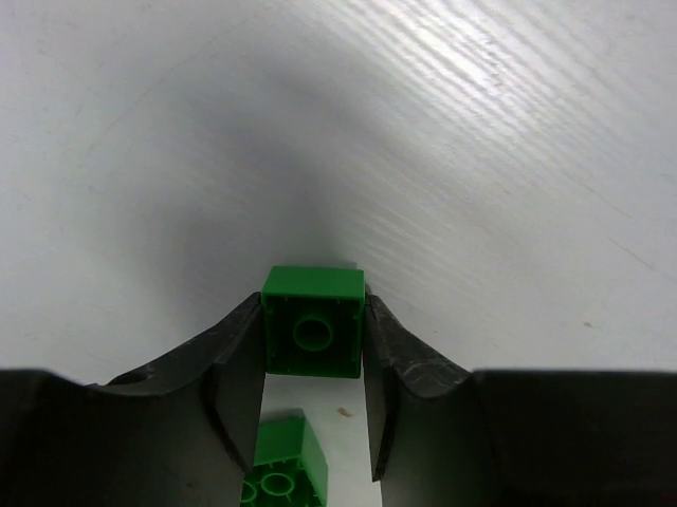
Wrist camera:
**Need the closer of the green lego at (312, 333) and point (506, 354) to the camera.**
The closer one is the green lego at (312, 333).

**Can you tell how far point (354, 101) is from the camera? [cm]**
Point (354, 101) sits about 12.4 centimetres away.

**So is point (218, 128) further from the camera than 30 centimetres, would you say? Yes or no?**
no

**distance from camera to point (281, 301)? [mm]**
Close to 131 millimetres.

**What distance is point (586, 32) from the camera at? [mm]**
I'd say 115 millimetres.

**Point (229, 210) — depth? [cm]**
Looks like 13.9 centimetres.

